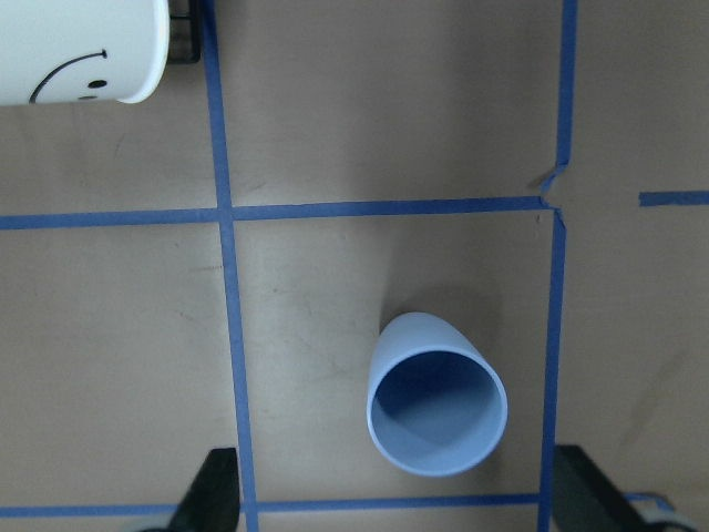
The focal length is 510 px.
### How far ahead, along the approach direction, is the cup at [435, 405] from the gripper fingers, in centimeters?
The cup at [435, 405]: 19.4 cm.

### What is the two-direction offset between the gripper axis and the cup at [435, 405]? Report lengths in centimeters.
Shift 4.3 cm right and 6.0 cm down.

